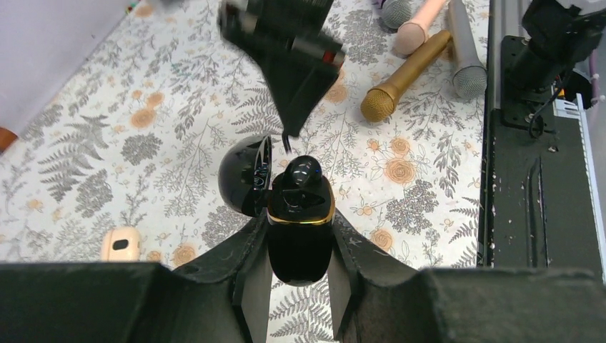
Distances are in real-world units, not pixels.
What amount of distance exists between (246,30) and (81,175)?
385 mm

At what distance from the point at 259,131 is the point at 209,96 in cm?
11.8

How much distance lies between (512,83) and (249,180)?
54.0 cm

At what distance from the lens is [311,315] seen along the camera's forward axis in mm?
349

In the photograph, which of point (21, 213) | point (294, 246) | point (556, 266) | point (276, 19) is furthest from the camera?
point (21, 213)

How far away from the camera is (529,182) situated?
413 millimetres

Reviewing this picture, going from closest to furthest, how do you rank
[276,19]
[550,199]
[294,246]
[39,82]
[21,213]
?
[294,246], [276,19], [550,199], [21,213], [39,82]

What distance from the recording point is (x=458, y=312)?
3.1 centimetres

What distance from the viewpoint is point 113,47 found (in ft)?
1.923

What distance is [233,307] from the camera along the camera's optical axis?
6.3cm

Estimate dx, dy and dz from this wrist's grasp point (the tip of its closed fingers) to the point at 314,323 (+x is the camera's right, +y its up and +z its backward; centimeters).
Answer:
(1.4, -14.9, -19.6)

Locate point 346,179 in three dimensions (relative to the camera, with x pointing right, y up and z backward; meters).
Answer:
(0.058, -0.006, -0.429)

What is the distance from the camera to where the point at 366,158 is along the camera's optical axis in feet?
1.454

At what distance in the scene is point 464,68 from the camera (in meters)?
0.462

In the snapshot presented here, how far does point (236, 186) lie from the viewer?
0.319 ft

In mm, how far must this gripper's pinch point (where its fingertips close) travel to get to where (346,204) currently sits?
269

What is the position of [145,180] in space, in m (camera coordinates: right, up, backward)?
(-0.230, -0.008, -0.442)

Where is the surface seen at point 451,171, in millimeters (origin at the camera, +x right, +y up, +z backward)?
(205, 4, -427)

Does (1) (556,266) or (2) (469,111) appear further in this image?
(2) (469,111)

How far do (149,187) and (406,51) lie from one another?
0.466 meters

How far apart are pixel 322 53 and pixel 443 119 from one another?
11.82 inches

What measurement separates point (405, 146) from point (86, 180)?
1.543 feet

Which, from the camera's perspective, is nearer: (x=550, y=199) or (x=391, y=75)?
(x=550, y=199)

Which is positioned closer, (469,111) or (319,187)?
(319,187)

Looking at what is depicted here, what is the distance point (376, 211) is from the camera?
0.405 m

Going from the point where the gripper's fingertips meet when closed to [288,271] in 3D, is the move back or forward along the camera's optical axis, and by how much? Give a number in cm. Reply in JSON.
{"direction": "back", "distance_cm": 5.0}

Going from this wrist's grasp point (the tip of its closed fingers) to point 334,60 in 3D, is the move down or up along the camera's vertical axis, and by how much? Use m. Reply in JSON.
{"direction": "up", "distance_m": 0.113}
